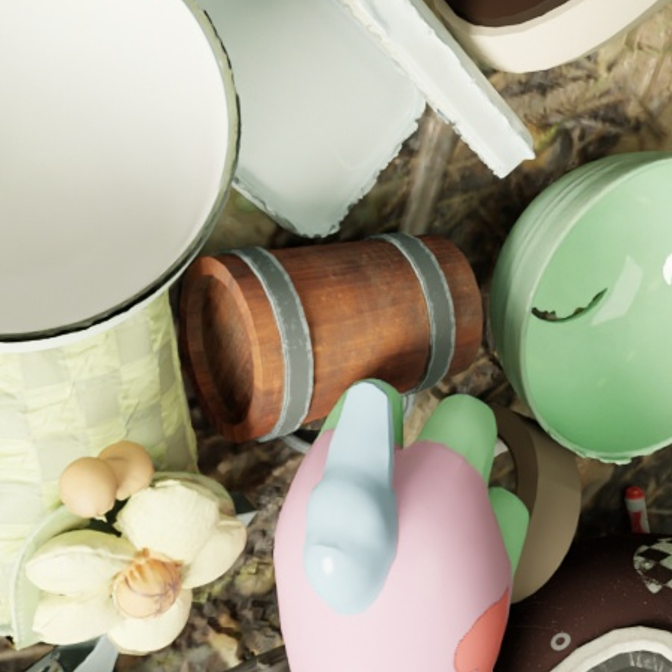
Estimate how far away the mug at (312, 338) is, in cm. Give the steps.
Edges: (182, 353), (483, 309)
Real span ≈ 13.4 cm
Span in pixels = √((483 − 182)² + (353 − 309)²) = 304 px
Focal length ≈ 1370 px
Depth = focal length × real span ÷ span in pixels = 1370 × 13.4 ÷ 304 = 60.4 cm
